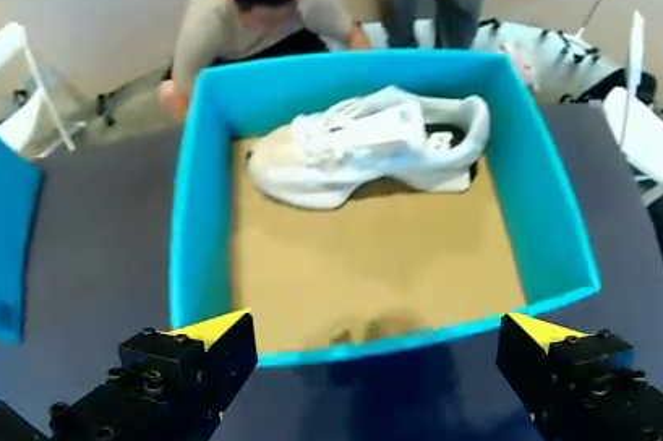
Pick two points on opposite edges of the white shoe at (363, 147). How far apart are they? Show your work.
Real span: about 27.3 cm
Edges: (249, 162), (489, 131)
Span in the image = sqrt((489 - 249)^2 + (162 - 131)^2) = 242 px
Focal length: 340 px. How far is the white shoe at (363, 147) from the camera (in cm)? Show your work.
Distance = focal length * real span / span in the image = 340 * 27.3 / 242 = 38.4 cm
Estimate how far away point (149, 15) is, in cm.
112.6
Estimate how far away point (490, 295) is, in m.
0.390
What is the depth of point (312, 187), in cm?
38.1
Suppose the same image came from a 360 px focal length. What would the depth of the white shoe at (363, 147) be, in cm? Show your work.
Distance = focal length * real span / span in the image = 360 * 27.3 / 242 = 40.6 cm
